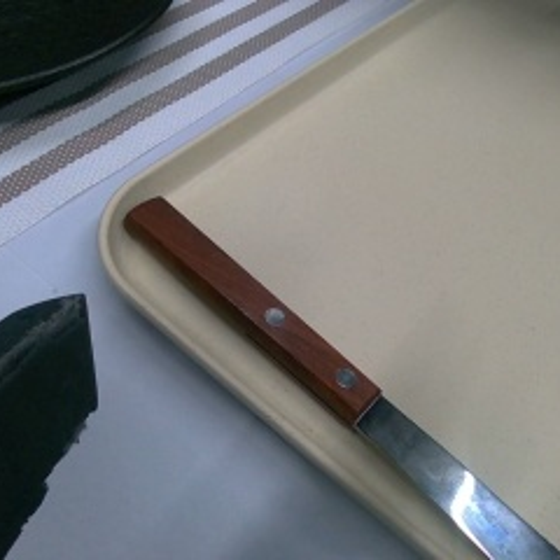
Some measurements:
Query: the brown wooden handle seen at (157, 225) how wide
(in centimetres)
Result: approximately 1.3 centimetres
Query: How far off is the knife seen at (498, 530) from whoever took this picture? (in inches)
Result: approximately 5.1 inches
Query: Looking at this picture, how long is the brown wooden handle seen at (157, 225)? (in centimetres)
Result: approximately 9.8 centimetres
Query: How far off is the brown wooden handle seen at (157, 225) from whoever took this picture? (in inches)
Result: approximately 6.5 inches
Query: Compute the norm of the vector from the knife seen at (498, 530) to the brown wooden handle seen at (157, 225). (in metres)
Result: approximately 0.133 metres
